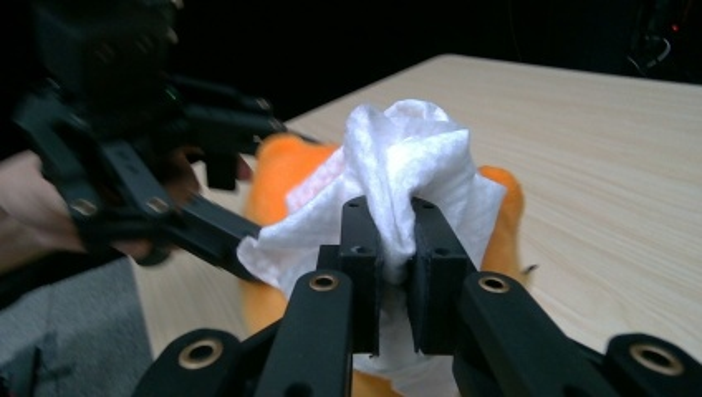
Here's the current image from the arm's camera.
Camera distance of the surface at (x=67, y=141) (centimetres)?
14.9 centimetres
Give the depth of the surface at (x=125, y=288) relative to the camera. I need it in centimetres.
134.7 centimetres
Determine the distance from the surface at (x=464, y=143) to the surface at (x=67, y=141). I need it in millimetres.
158 millimetres
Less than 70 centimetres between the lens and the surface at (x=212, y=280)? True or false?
true
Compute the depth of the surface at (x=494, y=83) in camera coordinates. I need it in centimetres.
51.8 centimetres
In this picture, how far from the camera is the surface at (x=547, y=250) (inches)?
10.1 inches
